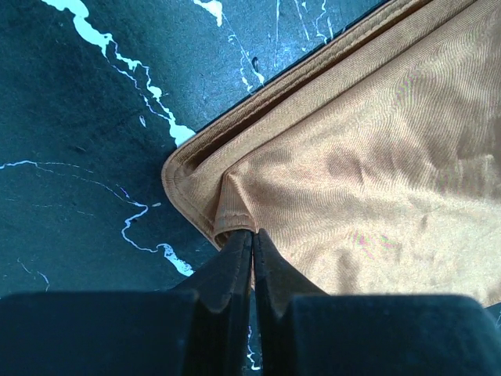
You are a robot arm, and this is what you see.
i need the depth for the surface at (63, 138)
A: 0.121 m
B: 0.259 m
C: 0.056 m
A
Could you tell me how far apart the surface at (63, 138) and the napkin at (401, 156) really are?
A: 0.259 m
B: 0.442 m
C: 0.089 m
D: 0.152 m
D
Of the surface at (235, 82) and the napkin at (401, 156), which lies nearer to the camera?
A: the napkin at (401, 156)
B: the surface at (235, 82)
B
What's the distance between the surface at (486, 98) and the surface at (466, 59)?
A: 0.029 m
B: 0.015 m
A
